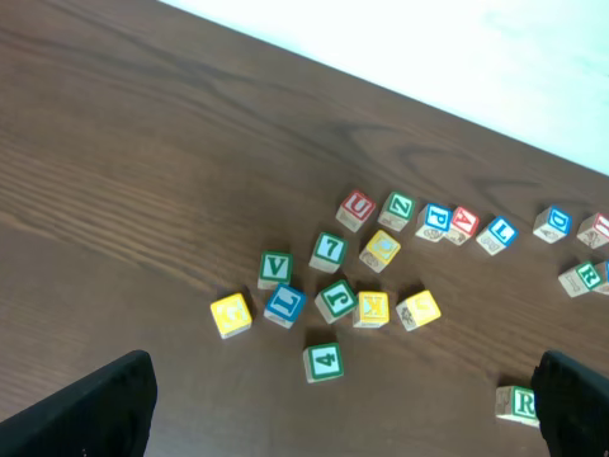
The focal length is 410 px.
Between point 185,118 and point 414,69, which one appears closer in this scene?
point 185,118

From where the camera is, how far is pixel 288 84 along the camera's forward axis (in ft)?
1.809

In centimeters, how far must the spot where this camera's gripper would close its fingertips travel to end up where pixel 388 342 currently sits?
35.4

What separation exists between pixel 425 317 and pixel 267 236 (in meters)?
0.189

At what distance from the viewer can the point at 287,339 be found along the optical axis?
1.362ft

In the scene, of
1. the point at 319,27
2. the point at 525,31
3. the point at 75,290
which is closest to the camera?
the point at 75,290

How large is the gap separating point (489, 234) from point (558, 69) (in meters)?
0.220

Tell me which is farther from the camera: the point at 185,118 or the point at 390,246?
the point at 185,118

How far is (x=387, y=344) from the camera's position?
1.401 ft

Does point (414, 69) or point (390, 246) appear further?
point (414, 69)

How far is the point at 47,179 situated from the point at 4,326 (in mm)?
151

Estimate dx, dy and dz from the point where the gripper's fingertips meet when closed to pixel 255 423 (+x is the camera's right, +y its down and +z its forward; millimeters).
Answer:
(-52, 144, 286)

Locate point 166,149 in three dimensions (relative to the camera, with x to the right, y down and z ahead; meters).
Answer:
(-0.155, -0.090, 0.484)

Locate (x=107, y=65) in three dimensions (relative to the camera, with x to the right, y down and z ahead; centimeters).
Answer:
(-23.8, -19.8, 52.0)

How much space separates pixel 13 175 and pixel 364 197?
1.195 ft

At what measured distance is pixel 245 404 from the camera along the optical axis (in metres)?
0.386

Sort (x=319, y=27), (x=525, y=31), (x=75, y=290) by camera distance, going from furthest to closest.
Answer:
(x=319, y=27)
(x=525, y=31)
(x=75, y=290)

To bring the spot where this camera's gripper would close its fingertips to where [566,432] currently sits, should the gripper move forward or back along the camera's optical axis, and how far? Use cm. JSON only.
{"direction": "back", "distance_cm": 1.9}

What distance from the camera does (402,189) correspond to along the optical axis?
20.06 inches

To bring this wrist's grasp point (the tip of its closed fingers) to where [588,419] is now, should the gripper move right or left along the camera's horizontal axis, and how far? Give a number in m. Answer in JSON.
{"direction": "right", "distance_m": 0.043}

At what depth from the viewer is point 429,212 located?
46.5 cm

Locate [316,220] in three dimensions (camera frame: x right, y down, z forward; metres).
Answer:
(0.015, -0.010, 0.474)

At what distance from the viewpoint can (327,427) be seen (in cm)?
38.7

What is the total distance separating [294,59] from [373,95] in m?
0.120

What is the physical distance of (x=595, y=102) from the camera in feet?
1.613

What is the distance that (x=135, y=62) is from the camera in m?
0.527

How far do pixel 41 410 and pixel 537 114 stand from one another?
618mm
